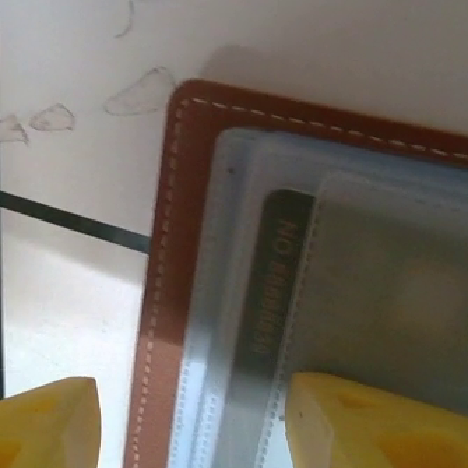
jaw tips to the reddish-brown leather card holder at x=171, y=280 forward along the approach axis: 1.6 cm
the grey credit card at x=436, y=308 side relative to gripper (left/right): right
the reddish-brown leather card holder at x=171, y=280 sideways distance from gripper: 0.4 cm to the left
